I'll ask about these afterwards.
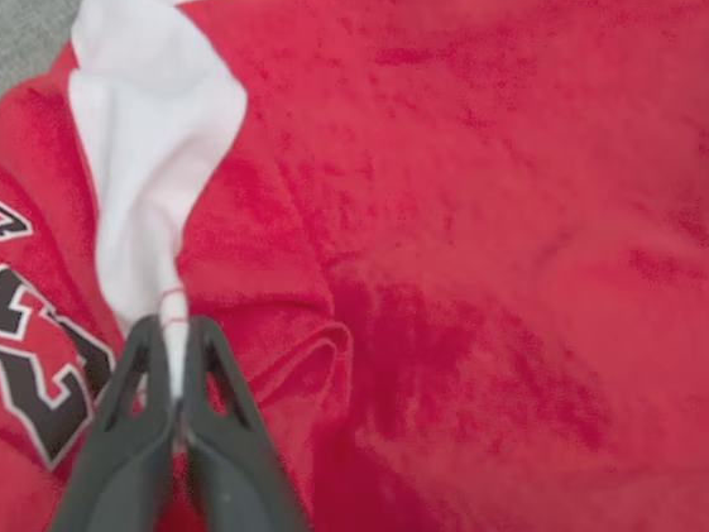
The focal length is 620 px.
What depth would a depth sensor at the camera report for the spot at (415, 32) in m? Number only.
0.139
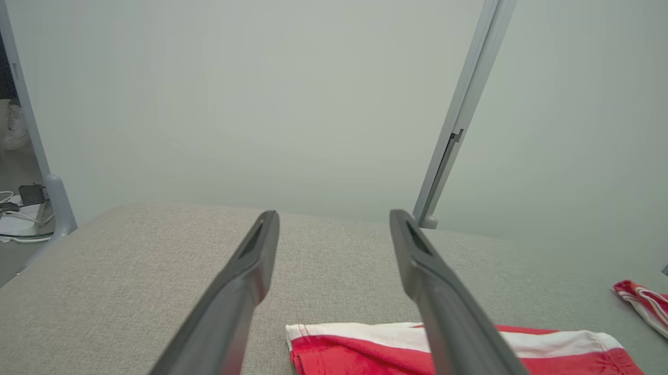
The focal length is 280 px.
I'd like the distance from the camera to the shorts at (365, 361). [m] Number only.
0.228
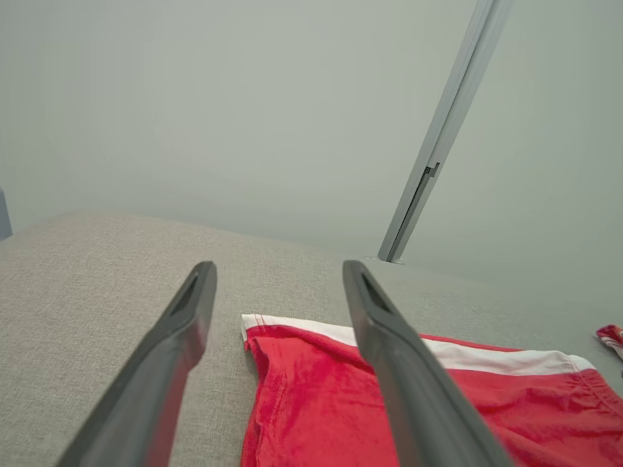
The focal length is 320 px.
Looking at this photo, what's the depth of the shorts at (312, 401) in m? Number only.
0.226
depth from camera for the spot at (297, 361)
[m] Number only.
0.240
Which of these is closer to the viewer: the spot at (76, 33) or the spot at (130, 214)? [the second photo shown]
spot at (130, 214)
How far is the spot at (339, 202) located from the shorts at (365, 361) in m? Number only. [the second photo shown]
0.553
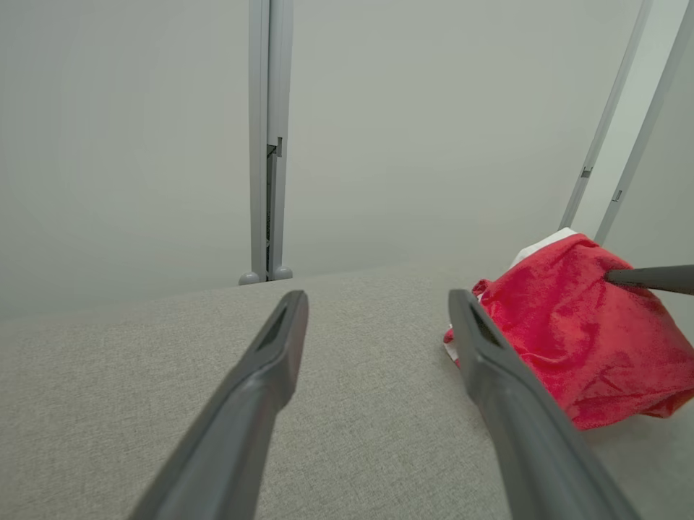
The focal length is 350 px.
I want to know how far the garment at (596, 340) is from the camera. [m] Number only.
0.252
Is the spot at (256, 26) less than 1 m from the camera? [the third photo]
Yes
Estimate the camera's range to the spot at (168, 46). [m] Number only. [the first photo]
0.130
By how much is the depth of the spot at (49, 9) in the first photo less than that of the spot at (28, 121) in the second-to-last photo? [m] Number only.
0.489
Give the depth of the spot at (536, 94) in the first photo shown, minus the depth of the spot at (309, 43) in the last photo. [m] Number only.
-0.486
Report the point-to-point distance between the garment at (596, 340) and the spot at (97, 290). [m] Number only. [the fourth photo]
0.706
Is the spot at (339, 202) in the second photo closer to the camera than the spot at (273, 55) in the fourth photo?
No
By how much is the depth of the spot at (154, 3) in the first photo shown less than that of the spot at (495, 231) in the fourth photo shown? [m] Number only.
0.920
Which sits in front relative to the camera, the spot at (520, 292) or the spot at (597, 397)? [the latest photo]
spot at (597, 397)
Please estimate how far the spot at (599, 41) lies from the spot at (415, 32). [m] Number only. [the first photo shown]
0.036
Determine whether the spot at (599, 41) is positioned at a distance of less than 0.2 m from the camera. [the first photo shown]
Yes
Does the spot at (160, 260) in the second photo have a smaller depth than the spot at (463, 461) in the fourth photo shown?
No
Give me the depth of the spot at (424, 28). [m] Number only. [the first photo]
0.140
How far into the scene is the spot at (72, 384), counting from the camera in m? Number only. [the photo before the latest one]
0.206
